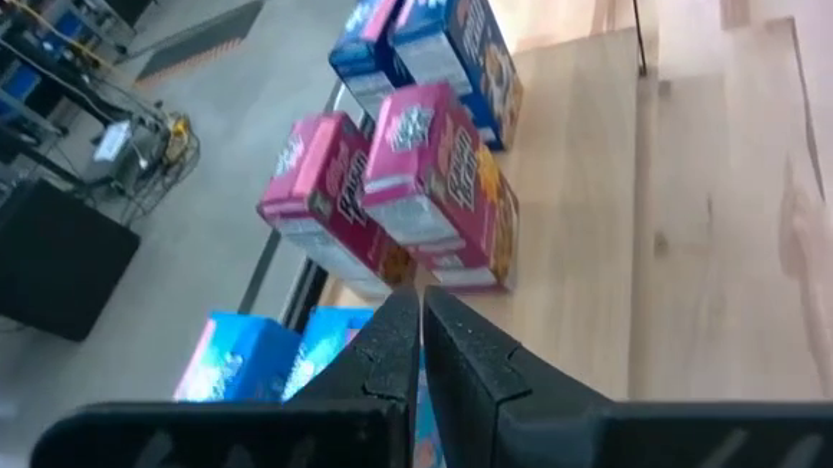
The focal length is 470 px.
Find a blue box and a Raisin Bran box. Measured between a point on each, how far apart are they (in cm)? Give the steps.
Blue box: pixel (365, 62), depth ≈ 31.9 cm
Raisin Bran box: pixel (308, 206), depth ≈ 25.4 cm
Difference in the image plane ≈ 10.5 cm
Depth difference = 31.9 - 25.4 = 6.5 cm
Straight-line distance = √(difference in the image plane² + depth difference²) = √(10.5² + 6.5²) = 12.3 cm
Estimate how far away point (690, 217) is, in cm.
31.0
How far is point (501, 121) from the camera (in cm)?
34.7
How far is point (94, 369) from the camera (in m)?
2.110
